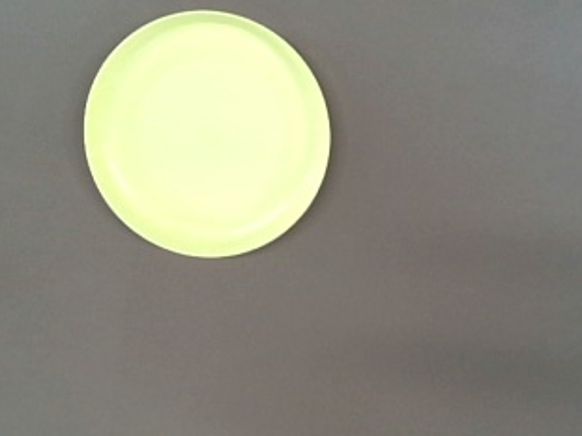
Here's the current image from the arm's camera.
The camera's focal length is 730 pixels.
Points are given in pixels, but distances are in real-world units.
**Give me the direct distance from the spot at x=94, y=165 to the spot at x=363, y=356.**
10.7 inches

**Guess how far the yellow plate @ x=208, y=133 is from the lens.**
22.4 inches

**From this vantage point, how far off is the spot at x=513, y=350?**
24.3 inches

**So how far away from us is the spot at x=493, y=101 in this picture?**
22.3 inches

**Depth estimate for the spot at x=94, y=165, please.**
22.1 inches

